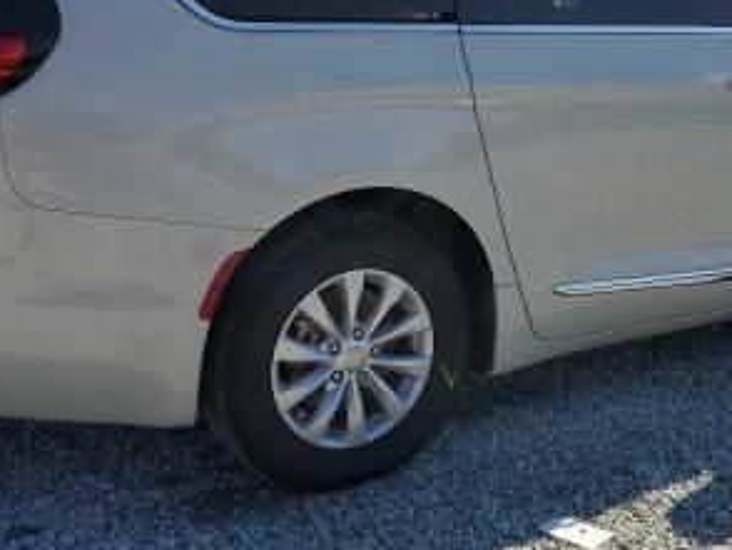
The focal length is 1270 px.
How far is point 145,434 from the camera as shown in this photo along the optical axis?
4189mm

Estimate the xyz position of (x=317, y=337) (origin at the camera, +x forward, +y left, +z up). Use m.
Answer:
(3.61, 0.14, -0.17)

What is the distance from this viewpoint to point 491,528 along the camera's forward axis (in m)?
3.55

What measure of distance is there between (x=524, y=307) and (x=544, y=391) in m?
0.69

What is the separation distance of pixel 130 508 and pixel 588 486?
1.34m

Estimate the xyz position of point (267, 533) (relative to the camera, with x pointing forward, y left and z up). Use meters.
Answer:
(3.52, 0.27, -0.71)

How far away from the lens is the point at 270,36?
3.41 m

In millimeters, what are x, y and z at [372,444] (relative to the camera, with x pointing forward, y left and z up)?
(3747, -20, -495)

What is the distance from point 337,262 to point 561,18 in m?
1.10

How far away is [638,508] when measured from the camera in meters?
3.65

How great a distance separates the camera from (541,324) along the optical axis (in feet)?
13.1

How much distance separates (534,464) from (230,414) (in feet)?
3.30

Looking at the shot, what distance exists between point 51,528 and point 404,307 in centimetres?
116

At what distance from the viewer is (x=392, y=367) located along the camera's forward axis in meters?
3.73

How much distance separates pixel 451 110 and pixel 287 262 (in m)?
0.66

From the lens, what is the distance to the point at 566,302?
4020mm

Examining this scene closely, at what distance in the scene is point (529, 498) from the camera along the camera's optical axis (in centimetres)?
372

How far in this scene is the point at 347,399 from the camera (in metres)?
3.68
